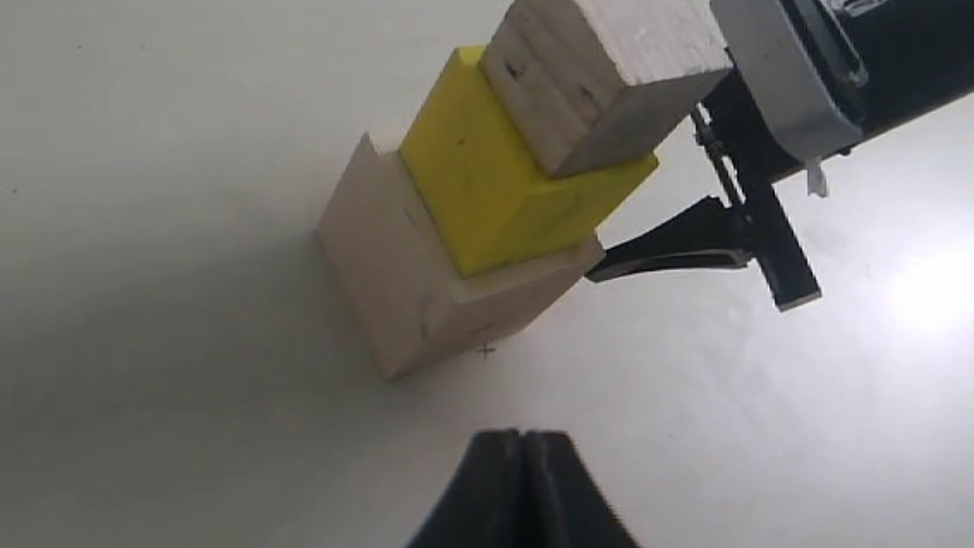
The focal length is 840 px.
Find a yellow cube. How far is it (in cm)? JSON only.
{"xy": [499, 212], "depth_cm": 28.8}
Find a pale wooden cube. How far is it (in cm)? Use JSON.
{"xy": [602, 57], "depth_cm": 24.4}
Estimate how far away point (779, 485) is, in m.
0.444
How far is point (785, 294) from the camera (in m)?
0.322
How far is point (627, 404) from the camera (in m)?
0.423
